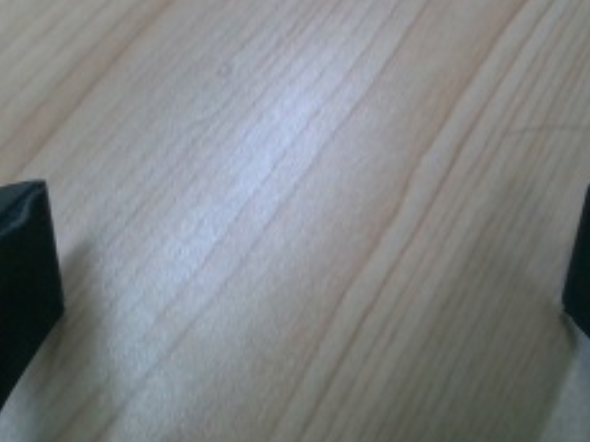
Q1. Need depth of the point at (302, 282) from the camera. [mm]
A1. 103 mm

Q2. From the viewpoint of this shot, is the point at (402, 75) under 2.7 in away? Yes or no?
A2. no

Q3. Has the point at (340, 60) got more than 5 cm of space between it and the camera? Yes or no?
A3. yes

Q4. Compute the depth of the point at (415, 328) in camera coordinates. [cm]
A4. 10.1 cm

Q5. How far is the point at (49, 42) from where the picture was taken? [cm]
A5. 12.0 cm

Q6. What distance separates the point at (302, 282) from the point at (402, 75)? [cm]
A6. 5.2 cm

